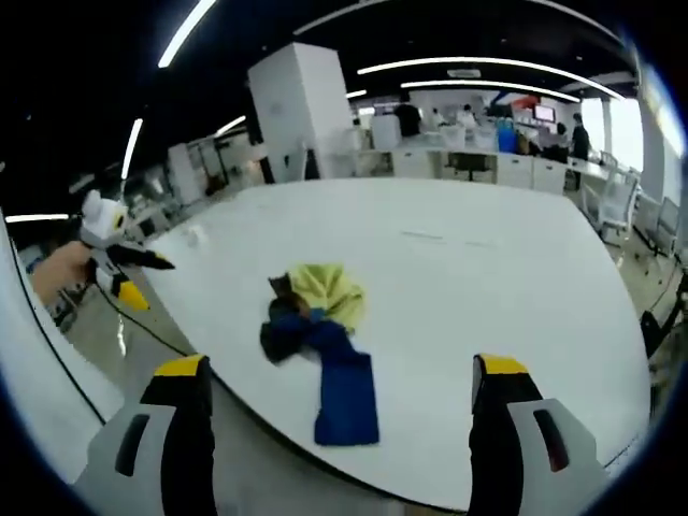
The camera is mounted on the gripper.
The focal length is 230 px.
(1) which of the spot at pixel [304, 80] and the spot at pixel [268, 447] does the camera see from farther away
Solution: the spot at pixel [304, 80]
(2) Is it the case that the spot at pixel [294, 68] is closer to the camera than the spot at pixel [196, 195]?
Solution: yes
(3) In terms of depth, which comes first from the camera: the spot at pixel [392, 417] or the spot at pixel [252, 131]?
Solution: the spot at pixel [392, 417]
